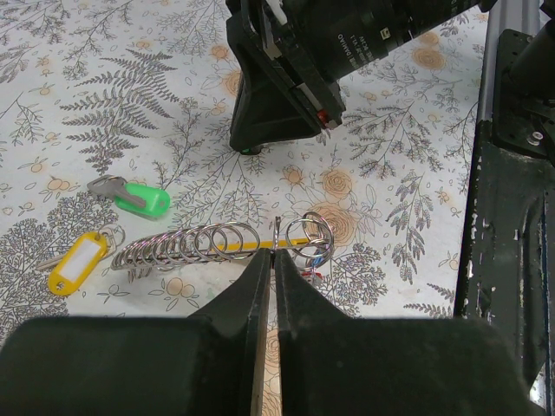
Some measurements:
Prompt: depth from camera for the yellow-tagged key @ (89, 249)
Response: That's 23.7 cm.

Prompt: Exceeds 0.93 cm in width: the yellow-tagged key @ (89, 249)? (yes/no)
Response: Yes.

